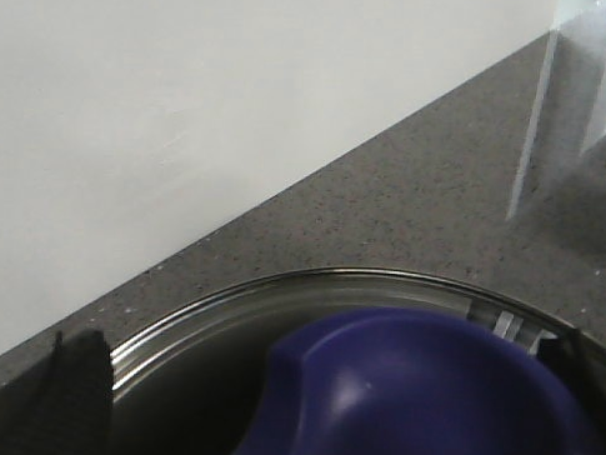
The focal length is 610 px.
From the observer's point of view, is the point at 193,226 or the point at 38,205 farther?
the point at 193,226

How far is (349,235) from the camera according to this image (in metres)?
0.428

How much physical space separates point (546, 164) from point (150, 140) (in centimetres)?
31.4

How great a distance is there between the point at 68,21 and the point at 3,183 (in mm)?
85

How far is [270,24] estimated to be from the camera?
15.07 inches

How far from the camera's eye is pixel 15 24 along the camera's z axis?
0.278 metres

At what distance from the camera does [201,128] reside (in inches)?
15.09

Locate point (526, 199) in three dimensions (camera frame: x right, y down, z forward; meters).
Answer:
(0.169, -0.021, 0.459)

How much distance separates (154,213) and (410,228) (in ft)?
0.575

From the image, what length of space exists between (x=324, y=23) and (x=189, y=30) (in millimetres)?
111

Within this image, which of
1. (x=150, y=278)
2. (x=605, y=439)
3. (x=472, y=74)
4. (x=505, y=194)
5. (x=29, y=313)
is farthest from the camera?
(x=472, y=74)

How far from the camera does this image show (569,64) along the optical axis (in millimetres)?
618

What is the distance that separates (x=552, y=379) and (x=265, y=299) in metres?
0.132

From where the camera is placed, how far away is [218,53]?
364 millimetres

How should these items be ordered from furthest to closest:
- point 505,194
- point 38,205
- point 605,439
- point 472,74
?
1. point 472,74
2. point 505,194
3. point 38,205
4. point 605,439

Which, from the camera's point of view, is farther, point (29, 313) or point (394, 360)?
point (29, 313)

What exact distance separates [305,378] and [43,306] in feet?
0.988

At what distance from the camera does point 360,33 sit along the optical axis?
44.8cm

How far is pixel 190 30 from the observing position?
343 mm

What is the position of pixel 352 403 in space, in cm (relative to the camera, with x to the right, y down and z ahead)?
(0.8, 2.9, 10.2)

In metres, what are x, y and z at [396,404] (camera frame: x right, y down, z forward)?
(0.015, 0.029, 0.102)

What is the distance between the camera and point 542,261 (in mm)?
409

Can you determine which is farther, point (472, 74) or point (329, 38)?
point (472, 74)
